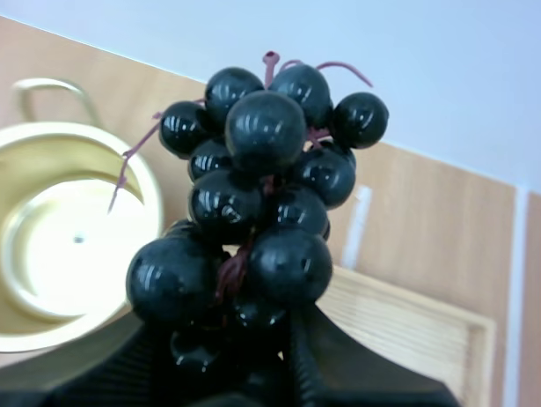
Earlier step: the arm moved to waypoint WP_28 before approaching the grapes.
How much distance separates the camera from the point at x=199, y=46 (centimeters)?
32.3 centimeters
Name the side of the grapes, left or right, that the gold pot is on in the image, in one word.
Left
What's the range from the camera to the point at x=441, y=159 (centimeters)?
36.3 centimeters
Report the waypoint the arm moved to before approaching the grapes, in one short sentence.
The arm moved to waypoint WP_28.
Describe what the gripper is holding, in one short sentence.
The gripper is holding a bunch of dark grapes.
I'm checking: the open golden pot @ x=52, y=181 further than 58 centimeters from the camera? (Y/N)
N
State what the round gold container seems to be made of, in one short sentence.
It seems to be made of metal.
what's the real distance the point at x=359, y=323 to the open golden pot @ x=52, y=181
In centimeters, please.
30.0 centimeters
